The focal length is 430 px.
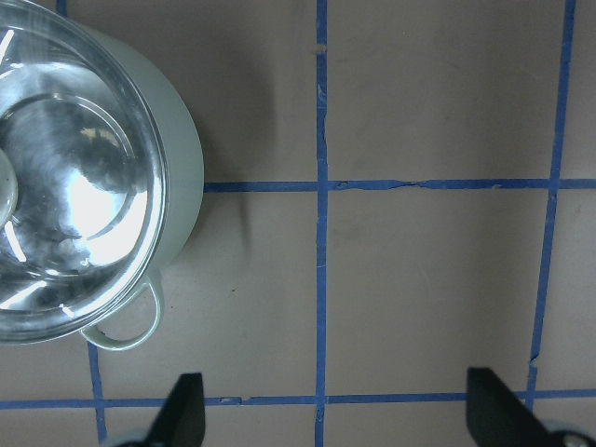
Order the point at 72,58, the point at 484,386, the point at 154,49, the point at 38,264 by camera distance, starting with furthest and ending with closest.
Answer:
1. the point at 154,49
2. the point at 38,264
3. the point at 72,58
4. the point at 484,386

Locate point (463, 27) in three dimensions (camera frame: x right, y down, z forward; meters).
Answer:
(0.151, -0.183, 0.407)

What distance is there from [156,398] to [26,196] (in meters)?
0.252

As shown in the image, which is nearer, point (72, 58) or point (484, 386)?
point (484, 386)

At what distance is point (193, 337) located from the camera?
0.462 m

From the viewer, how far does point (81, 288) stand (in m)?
0.347

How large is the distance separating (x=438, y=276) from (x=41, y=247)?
382 mm

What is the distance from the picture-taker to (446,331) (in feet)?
1.533

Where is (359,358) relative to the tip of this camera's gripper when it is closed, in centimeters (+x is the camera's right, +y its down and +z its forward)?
(5.1, 9.0, 31.1)

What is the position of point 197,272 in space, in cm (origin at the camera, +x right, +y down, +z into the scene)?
(-11.0, 5.4, 44.8)

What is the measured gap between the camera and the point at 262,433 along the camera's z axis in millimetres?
486

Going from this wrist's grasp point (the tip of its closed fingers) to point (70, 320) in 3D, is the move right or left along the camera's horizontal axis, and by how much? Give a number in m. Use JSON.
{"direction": "left", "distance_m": 0.190}

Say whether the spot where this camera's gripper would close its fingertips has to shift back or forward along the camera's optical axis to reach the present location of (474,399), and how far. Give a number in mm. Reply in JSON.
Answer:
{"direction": "back", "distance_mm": 21}

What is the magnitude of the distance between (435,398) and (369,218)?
22.1 centimetres

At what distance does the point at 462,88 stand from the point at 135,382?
459mm

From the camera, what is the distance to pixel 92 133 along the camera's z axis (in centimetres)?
37.6

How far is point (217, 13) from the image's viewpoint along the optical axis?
1.312 feet

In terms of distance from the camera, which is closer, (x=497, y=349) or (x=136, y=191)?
(x=136, y=191)

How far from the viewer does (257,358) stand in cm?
46.8

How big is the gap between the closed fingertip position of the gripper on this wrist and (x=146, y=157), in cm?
22.1

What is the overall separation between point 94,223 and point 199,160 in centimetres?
11.0

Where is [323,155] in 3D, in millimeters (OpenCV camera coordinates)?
(20, -64, 428)

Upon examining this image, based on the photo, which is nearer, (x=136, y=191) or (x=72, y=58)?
(x=72, y=58)

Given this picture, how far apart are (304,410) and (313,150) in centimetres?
28.7

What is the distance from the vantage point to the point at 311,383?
0.475 meters

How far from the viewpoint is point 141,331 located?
18.07 inches

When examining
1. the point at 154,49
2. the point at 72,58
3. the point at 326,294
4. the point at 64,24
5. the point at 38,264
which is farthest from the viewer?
the point at 326,294
